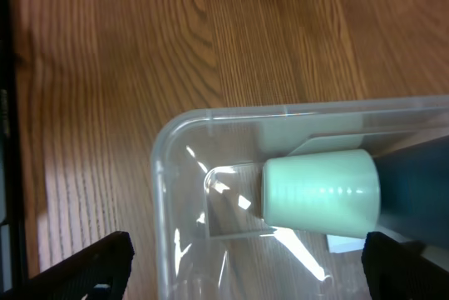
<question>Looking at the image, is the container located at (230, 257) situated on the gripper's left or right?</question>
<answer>Left</answer>
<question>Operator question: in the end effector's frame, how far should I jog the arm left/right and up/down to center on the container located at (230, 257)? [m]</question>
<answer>0.013 m to the left, then 0.134 m down</answer>
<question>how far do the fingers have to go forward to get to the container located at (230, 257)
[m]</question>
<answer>0.123 m</answer>
